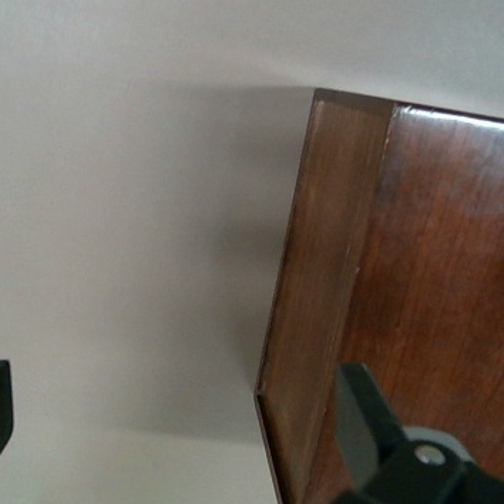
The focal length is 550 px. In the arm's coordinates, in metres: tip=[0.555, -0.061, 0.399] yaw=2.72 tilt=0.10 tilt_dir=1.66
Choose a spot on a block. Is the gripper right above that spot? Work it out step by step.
Block: pixel (470, 255)
Where the gripper would land: (179, 177)
Gap right in the picture ≈ 0.193 m
Gap up in the picture ≈ -0.024 m
Picture right, in the arm's axes = (cos(yaw), sin(yaw)) = (cos(2.72), sin(2.72)) = (-0.912, 0.409)
Picture up, in the arm's axes = (-sin(yaw), cos(yaw)) = (-0.409, -0.912)
Move = gap right × picture right + gap up × picture up = 0.193 × (-0.912, 0.409) + (-0.024) × (-0.409, -0.912) = (-0.166, 0.101) m
Goal = tip + move = (0.555, -0.061) + (-0.166, 0.101) = (0.389, 0.040) m
Distance to move = √((-0.166)² + 0.101²) = 0.194 m
Lined up (within 0.02 m)? 0.194 ≥ 0.02, so no
